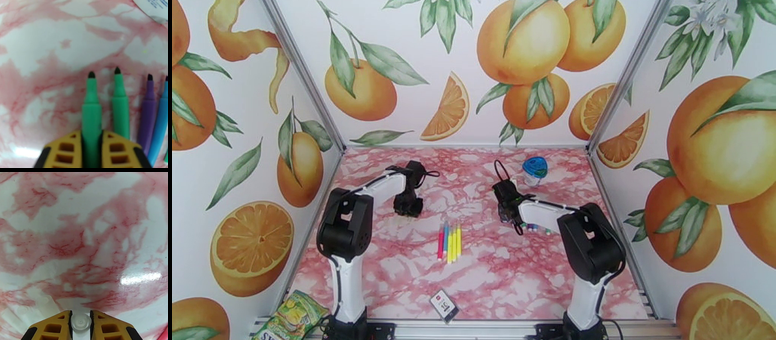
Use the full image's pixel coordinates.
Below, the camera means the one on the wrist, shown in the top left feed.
Break down the path from the hand to the green pen near (91, 107) into its three gripper-frame parts. Answer: Shift 0.4 centimetres to the left, 3.1 centimetres up and 0.4 centimetres forward.
